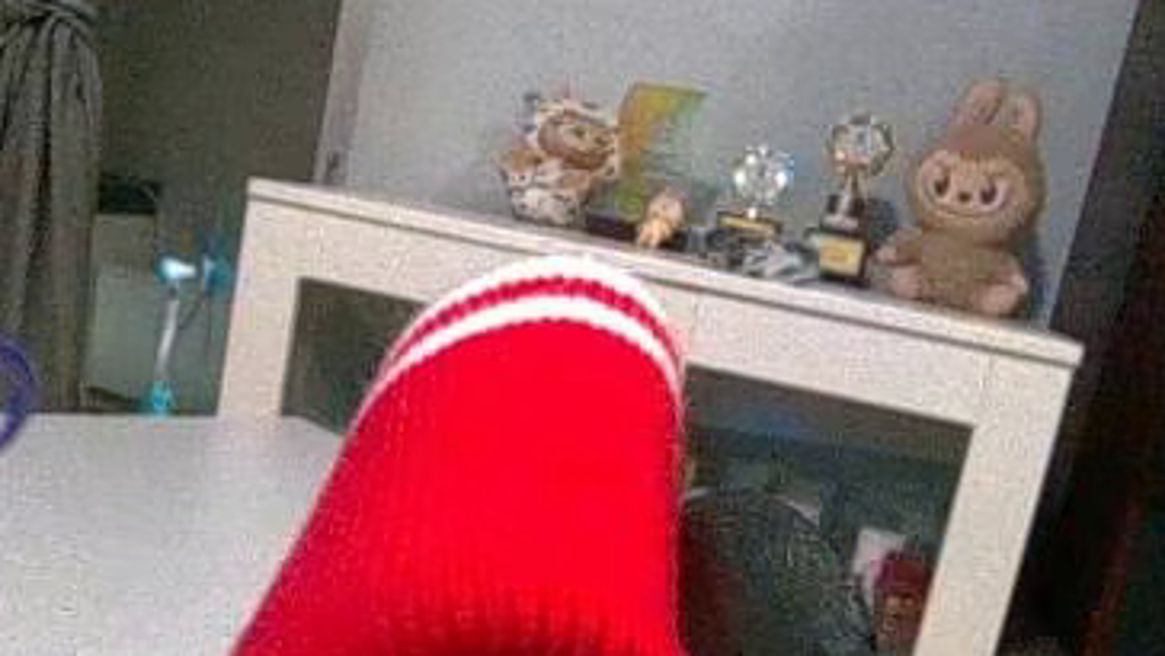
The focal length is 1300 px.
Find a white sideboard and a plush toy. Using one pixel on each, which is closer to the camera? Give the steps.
White sideboard: at (984, 376), depth ~ 102.7 cm
Plush toy: at (977, 184), depth ~ 125.3 cm
Comparison: 102.7 < 125.3
Closer to the camera: white sideboard
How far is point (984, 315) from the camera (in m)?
1.258
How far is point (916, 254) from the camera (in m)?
1.289
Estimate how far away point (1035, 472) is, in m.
1.023
